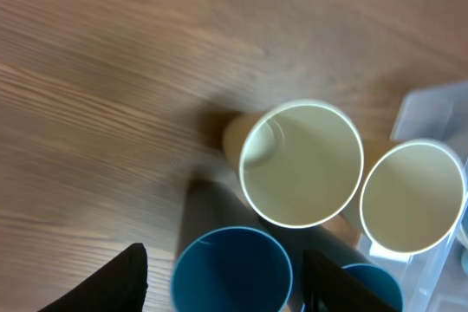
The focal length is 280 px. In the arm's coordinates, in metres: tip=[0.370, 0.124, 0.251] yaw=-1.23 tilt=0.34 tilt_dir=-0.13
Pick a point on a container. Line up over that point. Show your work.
Container: at (430, 274)
Where the gripper would land: (192, 152)
Offset right in the image ≈ 0.224 m
Offset up in the image ≈ -0.103 m
Image right, in the arm's axes = (cos(yaw), sin(yaw)) = (cos(-1.23), sin(-1.23)) = (0.334, -0.942)
Image up, in the arm's axes = (-sin(yaw), cos(yaw)) = (0.942, 0.334)
Move = offset right × image right + offset up × image up = 0.224 × (0.334, -0.942) + (-0.103) × (0.942, 0.334) = (-0.022, -0.245) m
New position = tip + move = (0.370, 0.124) + (-0.022, -0.245) = (0.348, -0.121) m
Distance to move = √((-0.022)² + (-0.245)²) = 0.246 m
Already lined up (within 0.02 m)? 0.246 ≥ 0.02, so no
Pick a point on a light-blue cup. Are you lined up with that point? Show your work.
Light-blue cup: at (231, 277)
Where the gripper would land: (192, 152)
Offset right in the image ≈ 0.033 m
Offset up in the image ≈ -0.109 m
Image right, in the arm's axes = (cos(yaw), sin(yaw)) = (cos(-1.23), sin(-1.23)) = (0.334, -0.942)
Image up, in the arm's axes = (-sin(yaw), cos(yaw)) = (0.942, 0.334)
Move = offset right × image right + offset up × image up = 0.033 × (0.334, -0.942) + (-0.109) × (0.942, 0.334) = (-0.092, -0.067) m
New position = tip + move = (0.370, 0.124) + (-0.092, -0.067) = (0.278, 0.057) m
Distance to move = √((-0.092)² + (-0.067)²) = 0.114 m
Lined up (within 0.02 m)? 0.114 ≥ 0.02, so no
